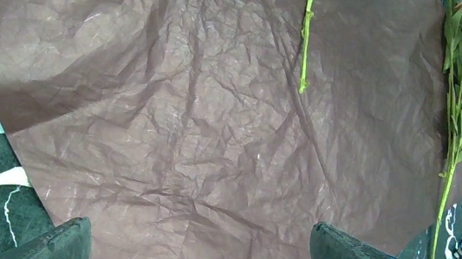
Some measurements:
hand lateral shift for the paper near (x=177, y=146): 2 centimetres left
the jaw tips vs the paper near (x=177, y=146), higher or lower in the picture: lower
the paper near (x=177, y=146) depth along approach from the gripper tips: 16 centimetres
